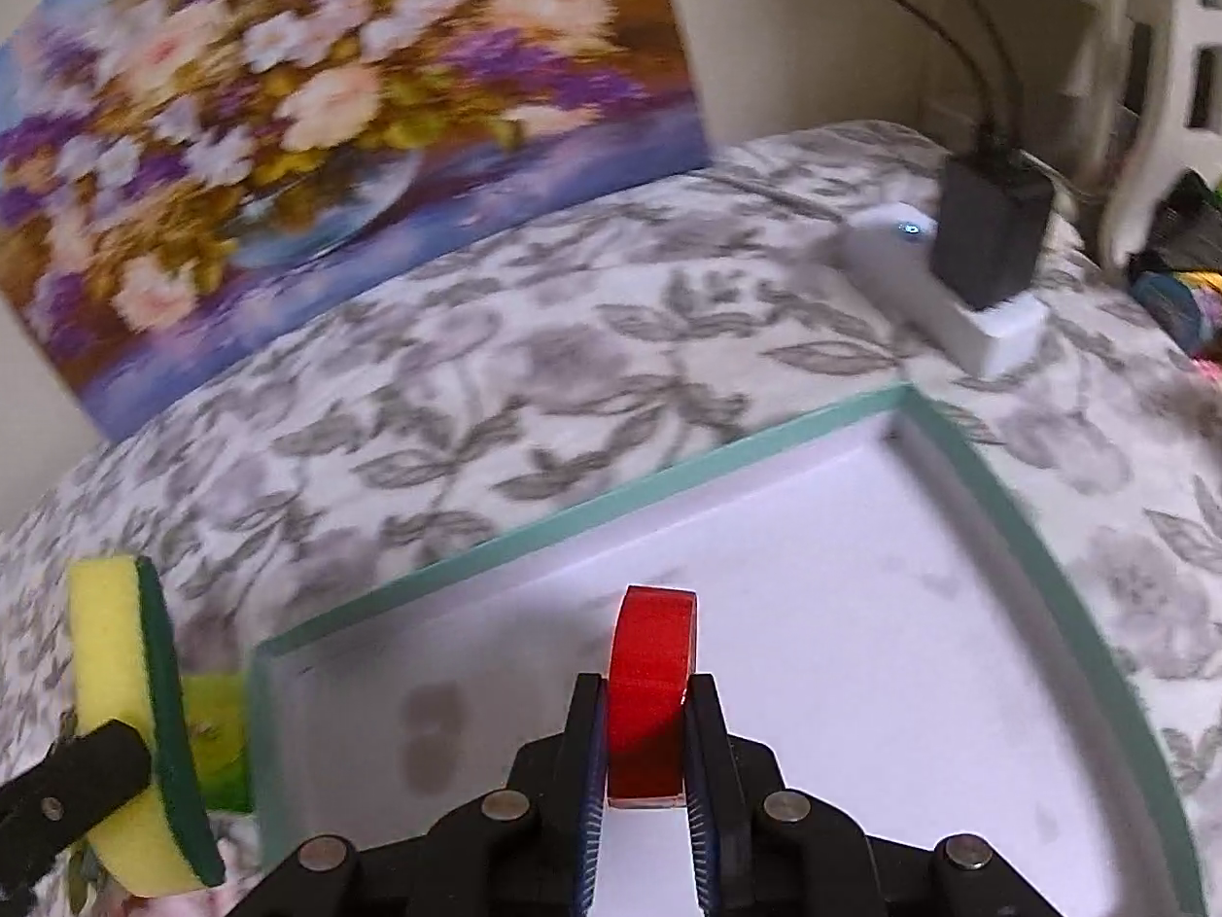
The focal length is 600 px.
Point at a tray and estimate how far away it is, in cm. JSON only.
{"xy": [586, 520], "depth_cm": 21.8}
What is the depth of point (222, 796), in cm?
18.7
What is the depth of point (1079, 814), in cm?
14.3
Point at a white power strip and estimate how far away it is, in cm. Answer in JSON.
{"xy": [947, 297], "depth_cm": 23.7}
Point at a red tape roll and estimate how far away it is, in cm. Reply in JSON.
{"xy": [647, 676], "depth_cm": 11.3}
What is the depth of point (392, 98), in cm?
29.6
